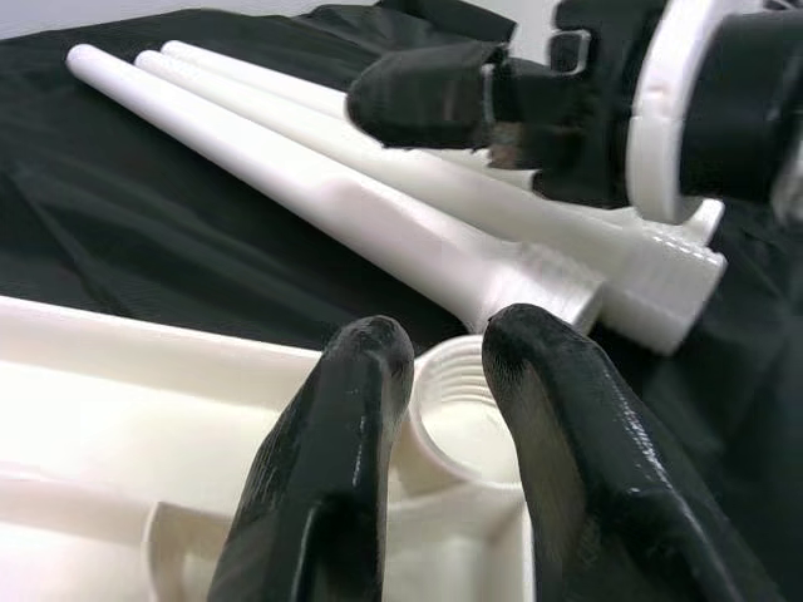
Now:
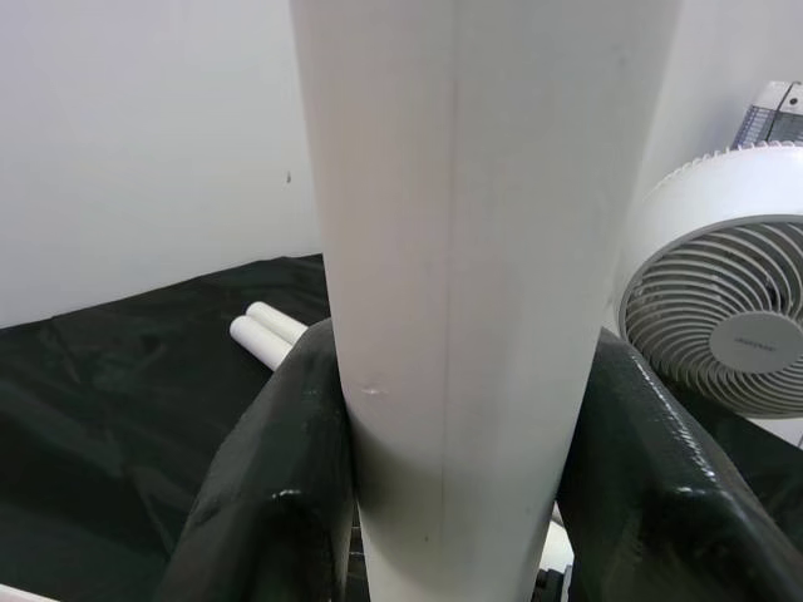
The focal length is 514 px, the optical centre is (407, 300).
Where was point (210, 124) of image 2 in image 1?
out of view
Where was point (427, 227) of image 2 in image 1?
out of view
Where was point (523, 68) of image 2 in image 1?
out of view
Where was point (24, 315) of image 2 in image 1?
out of view
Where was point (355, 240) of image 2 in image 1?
out of view
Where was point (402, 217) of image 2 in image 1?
out of view
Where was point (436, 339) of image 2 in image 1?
out of view
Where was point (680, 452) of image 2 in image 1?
on the gripper
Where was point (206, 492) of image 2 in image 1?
on the gripper
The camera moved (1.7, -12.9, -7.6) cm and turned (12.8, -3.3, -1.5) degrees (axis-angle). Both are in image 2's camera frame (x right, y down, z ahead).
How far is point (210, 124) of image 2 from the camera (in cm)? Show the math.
In image 1: out of view, so can't triangulate
Depth ≈ 53.7 cm
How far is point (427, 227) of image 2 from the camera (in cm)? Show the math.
In image 1: out of view, so can't triangulate
Depth ≈ 5.3 cm
